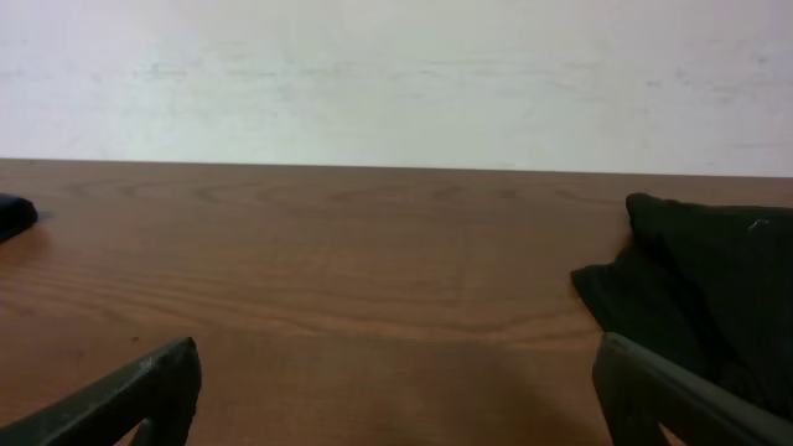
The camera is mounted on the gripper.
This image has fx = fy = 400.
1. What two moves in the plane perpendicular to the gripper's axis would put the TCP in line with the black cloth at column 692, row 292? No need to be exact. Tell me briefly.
It's 25cm right and 12cm down.
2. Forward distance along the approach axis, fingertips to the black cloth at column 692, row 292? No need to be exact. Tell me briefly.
It's 21cm.
